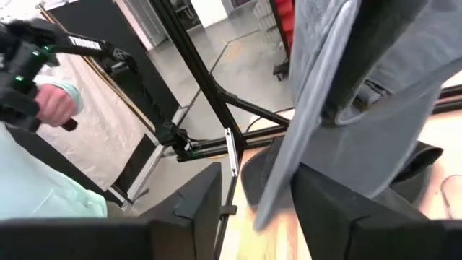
[request] Does the hat at (289, 166) lie left or right of the jaws? Answer in a sentence.
[reply] The side of the gripper that the hat at (289, 166) is on is the right.
[request] In the wrist cam, what up/down offset separates the end effector's pointing axis from the hat at (289, 166)? Answer in a sentence.
[reply] The gripper's vertical error to the hat at (289, 166), expressed in its own frame, is 0.9 centimetres up.
